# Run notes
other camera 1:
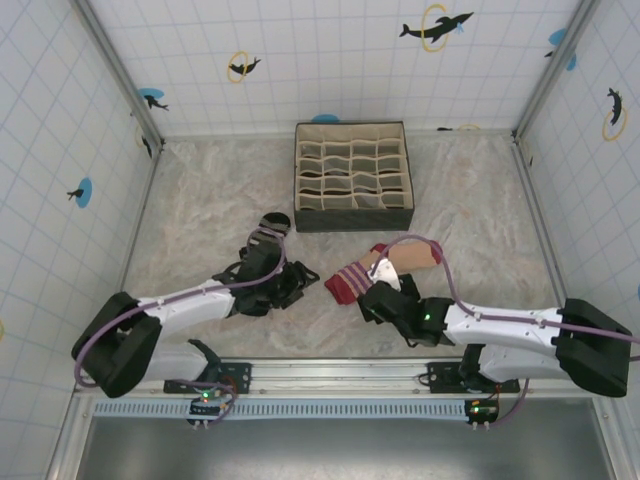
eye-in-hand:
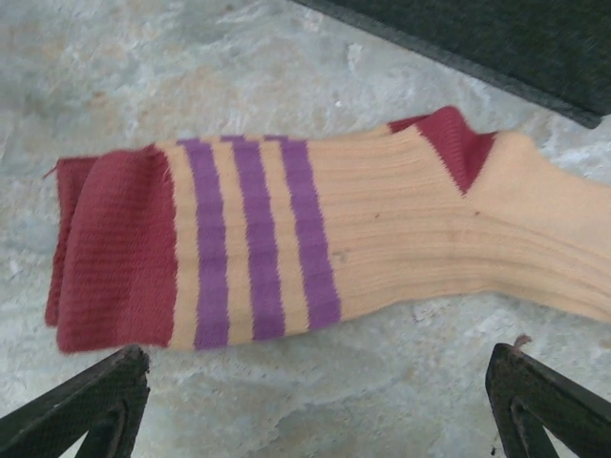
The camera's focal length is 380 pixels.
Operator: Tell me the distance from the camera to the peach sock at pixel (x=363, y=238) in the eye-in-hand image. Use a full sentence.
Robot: The camera is 160 mm from the peach sock at pixel (x=363, y=238) in the eye-in-hand image.
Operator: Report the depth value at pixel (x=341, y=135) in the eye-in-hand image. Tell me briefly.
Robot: It's 189 mm away.
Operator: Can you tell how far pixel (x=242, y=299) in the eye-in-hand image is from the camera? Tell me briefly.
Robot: The depth is 148 mm.
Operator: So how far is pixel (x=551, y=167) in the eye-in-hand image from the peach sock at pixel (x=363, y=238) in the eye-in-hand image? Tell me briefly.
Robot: Roughly 106 mm.
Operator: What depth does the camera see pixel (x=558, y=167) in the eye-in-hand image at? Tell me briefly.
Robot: That's 204 mm.
